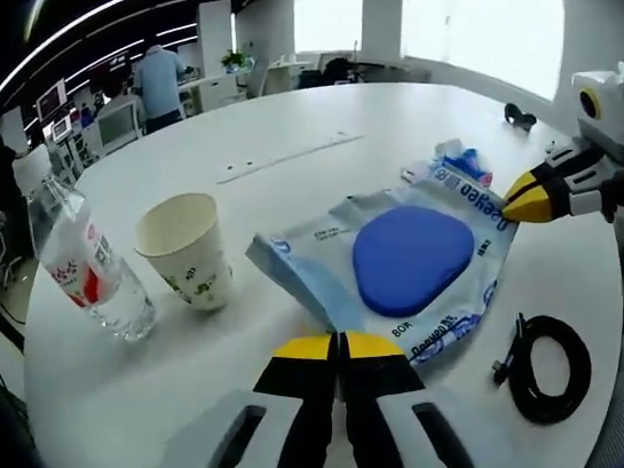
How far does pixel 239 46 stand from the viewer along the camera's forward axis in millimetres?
4303

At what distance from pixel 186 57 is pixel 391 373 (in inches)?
249.69

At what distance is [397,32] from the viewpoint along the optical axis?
1877mm

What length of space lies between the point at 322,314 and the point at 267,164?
0.992 feet

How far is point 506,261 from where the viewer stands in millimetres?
201

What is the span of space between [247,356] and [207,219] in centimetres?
10.7

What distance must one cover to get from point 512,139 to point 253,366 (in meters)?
0.844

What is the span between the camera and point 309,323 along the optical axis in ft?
0.588

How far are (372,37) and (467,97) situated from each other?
2.037m

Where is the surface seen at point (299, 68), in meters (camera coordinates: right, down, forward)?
(-0.206, -2.161, 2.630)

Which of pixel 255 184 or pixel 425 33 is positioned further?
pixel 425 33

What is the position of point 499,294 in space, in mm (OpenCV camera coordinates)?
(178, 59, 175)

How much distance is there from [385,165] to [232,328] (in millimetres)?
313

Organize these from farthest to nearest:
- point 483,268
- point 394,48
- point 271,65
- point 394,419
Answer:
1. point 271,65
2. point 394,48
3. point 483,268
4. point 394,419

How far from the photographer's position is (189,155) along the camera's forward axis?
0.446 meters

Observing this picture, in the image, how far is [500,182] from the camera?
1.047 feet

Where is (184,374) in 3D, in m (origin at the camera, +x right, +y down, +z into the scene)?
(-0.101, 0.108, 0.146)

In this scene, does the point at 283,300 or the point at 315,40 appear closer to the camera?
the point at 283,300

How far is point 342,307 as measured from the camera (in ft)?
0.438

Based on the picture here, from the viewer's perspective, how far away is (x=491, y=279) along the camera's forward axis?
5.57 inches

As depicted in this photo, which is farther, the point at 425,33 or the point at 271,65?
the point at 271,65

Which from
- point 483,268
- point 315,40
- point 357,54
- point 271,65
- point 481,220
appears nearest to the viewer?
point 483,268

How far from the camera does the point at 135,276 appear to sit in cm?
17.2
